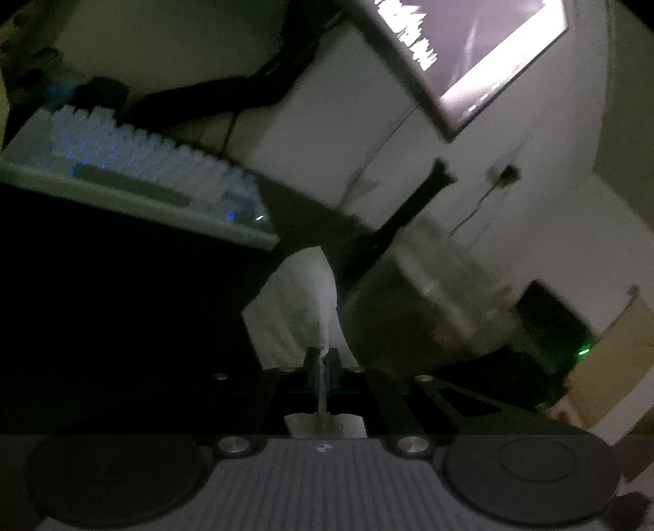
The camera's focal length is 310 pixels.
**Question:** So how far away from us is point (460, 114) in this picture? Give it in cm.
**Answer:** Looks like 35.3 centimetres.

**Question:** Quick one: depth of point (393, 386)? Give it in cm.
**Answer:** It's 8.6 centimetres away.

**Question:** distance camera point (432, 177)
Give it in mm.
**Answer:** Looks like 634 millimetres.

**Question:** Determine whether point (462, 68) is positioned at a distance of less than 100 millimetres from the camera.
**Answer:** no

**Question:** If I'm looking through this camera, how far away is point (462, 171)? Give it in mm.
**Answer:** About 880 millimetres.

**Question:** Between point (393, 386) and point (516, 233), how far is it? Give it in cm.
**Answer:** Roughly 189.3 centimetres.

